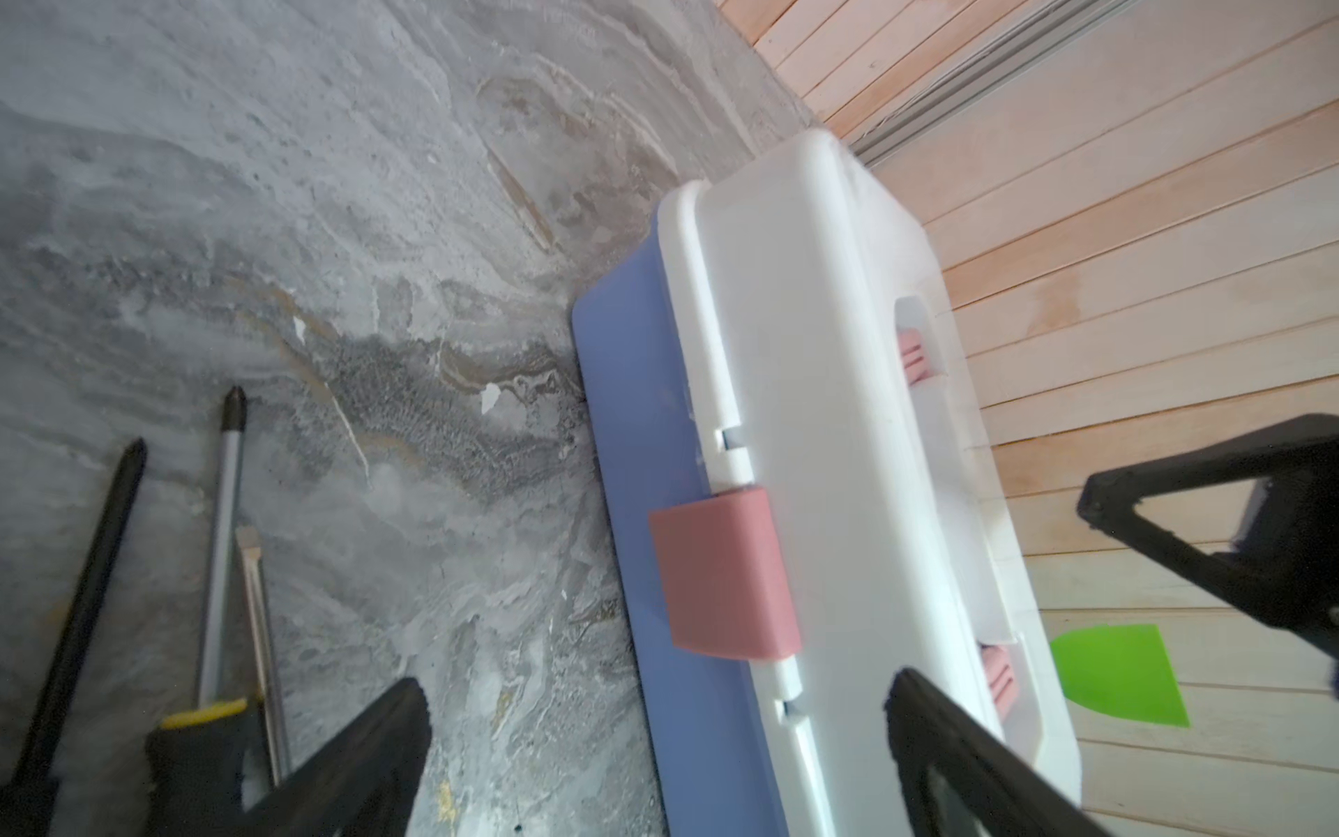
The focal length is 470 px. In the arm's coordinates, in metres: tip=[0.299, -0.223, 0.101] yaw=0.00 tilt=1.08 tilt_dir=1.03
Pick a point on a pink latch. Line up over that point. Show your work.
Pink latch: pixel (718, 550)
Spot straight below the gripper: (457, 679)
Offset right in the image ≈ 0.048 m
Offset up in the image ≈ 0.036 m
Image right, in the arm's axes = (cos(yaw), sin(yaw)) = (cos(0.00), sin(0.00)) = (1.000, 0.000)
Image up, in the arm's axes = (-sin(yaw), cos(yaw)) = (0.000, 1.000)
Move = offset right × image right + offset up × image up = 0.048 × (1.000, 0.000) + 0.036 × (0.000, 1.000) = (0.048, 0.036) m
New position = tip + move = (0.299, -0.223) + (0.048, 0.036) = (0.347, -0.187) m
Length of the move = √(0.048² + 0.036²) = 0.060 m
Lined up to begin with (within 0.02 m)? 0.060 ≥ 0.02, so no
